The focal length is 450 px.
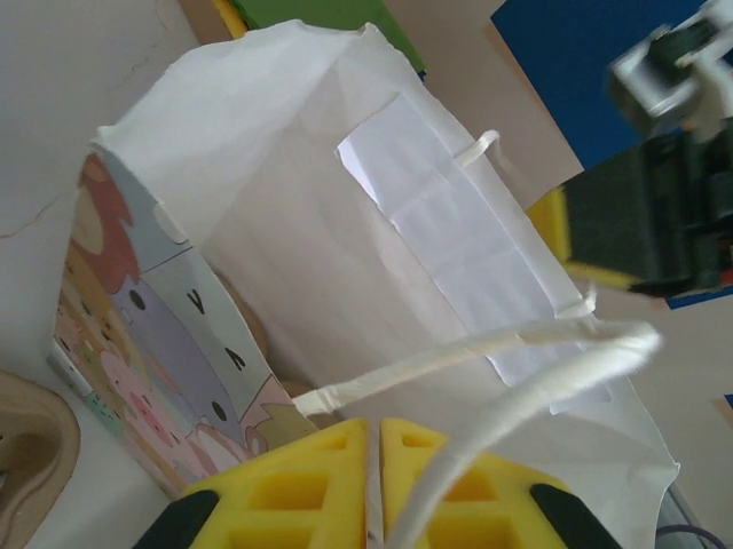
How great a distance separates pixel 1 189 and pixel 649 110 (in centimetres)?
40.7

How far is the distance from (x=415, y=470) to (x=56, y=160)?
0.379 meters

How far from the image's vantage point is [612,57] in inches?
18.60

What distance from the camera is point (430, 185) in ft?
0.601

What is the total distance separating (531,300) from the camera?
0.182m

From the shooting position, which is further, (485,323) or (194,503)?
(485,323)

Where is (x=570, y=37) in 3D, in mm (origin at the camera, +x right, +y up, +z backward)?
(224, 260, -489)

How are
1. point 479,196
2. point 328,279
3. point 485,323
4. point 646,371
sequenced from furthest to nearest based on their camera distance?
point 646,371 > point 328,279 > point 485,323 > point 479,196

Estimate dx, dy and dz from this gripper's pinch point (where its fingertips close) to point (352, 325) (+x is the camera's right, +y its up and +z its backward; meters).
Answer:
(-0.010, 0.005, -0.170)

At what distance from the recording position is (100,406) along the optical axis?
0.898ft

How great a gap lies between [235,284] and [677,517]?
685mm

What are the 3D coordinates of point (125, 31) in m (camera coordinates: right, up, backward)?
(-0.220, 0.221, -0.405)

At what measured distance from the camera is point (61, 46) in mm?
368

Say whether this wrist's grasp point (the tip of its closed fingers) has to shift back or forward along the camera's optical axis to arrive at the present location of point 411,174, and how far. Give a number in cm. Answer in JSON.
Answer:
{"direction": "forward", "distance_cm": 9.2}

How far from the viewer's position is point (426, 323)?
224mm

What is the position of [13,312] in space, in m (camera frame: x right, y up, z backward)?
(-0.232, -0.025, -0.292)

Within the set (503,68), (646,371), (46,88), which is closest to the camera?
(46,88)

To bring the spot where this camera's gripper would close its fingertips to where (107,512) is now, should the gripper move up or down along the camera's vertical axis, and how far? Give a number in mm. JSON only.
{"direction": "down", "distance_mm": 117}

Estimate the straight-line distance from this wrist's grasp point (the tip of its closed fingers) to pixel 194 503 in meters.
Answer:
0.042

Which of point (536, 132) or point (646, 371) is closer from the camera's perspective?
point (536, 132)

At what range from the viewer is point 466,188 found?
17.5cm

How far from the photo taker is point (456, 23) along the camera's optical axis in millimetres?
563

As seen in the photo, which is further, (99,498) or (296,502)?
(99,498)

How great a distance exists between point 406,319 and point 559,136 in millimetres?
419

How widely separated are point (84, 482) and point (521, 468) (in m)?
0.311

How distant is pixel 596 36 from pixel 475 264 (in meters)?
0.428

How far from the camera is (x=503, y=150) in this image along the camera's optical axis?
592 millimetres
